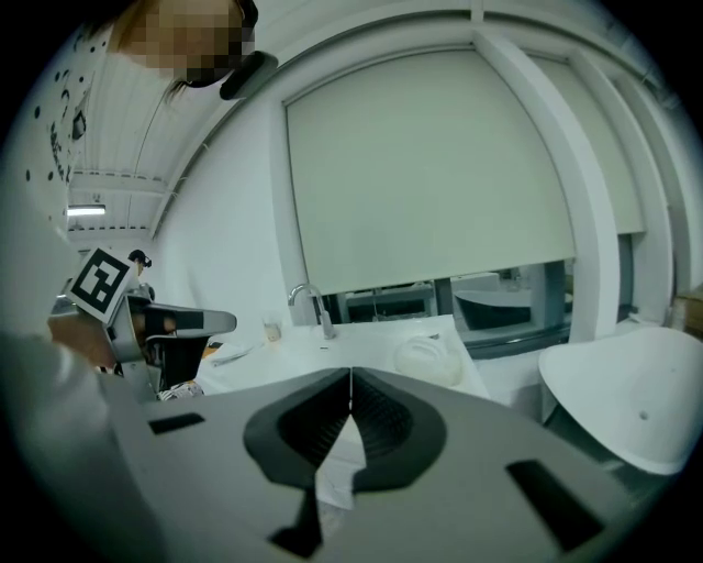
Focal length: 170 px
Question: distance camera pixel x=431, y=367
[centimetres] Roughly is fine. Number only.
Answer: 32

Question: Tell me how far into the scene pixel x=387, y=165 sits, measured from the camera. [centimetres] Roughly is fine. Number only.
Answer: 74

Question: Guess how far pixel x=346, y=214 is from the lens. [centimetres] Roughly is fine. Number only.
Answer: 86

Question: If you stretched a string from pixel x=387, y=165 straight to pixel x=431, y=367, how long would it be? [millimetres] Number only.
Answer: 896

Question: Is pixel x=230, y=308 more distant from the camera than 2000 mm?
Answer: No.

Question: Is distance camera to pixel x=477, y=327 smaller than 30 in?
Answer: No.

